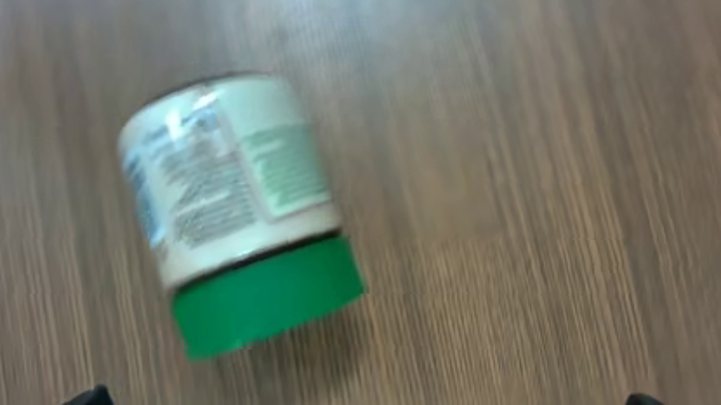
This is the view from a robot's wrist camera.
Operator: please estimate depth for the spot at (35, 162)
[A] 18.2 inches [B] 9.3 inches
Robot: B
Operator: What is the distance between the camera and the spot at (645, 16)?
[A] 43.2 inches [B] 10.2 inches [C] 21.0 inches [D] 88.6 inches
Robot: B
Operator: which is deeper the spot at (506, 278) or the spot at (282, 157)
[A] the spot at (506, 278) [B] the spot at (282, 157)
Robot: A
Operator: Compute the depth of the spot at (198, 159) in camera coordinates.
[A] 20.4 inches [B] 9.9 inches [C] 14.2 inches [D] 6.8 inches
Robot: D
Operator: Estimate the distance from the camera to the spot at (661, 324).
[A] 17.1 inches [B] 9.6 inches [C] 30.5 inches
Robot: B
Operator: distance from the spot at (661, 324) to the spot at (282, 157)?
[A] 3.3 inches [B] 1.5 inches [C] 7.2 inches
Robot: C
